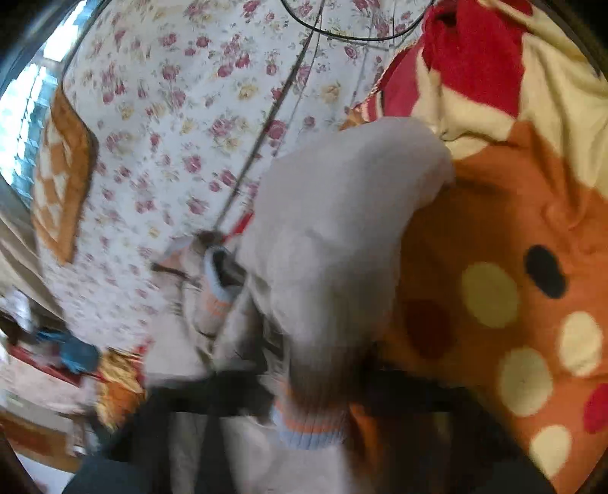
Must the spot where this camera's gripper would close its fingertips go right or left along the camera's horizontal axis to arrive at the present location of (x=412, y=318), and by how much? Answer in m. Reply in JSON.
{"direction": "right", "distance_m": 0.056}

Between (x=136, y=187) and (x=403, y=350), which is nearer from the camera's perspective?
(x=403, y=350)

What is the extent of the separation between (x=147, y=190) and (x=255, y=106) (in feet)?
0.728

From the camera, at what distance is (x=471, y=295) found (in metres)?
0.101

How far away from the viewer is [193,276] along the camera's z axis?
0.900ft

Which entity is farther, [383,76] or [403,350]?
[383,76]

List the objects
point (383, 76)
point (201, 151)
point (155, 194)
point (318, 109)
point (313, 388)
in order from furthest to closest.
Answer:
point (155, 194) → point (201, 151) → point (318, 109) → point (383, 76) → point (313, 388)

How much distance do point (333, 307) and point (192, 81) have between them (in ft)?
1.164

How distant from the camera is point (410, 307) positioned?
122 mm

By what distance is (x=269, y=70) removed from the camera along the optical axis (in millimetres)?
208

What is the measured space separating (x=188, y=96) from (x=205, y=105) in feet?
0.146

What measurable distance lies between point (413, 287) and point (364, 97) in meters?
0.233

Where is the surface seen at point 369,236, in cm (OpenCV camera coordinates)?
(2.4, -0.9, 9.0)

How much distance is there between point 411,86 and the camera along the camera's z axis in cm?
14.0

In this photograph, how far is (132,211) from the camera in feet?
1.055

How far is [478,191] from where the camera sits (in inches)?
4.71

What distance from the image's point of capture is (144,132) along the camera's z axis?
0.266 meters

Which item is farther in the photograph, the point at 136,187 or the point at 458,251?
the point at 136,187

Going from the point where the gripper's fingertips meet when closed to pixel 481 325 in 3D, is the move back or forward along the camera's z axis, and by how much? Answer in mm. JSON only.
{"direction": "back", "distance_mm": 39}

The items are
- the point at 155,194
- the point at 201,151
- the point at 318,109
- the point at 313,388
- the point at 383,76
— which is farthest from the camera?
the point at 155,194

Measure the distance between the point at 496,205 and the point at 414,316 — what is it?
0.289 ft

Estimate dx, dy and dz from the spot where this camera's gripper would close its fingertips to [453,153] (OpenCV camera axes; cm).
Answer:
(11.1, -11.8, 1.1)

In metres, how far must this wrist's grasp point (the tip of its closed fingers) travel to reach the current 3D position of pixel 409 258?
0.072

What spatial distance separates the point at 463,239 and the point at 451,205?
2.7 centimetres

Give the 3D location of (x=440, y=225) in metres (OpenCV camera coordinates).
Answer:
(0.084, -0.022, 0.130)

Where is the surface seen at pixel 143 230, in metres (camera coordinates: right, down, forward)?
(-0.285, -0.051, 0.327)

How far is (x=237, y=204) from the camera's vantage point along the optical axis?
0.298 meters
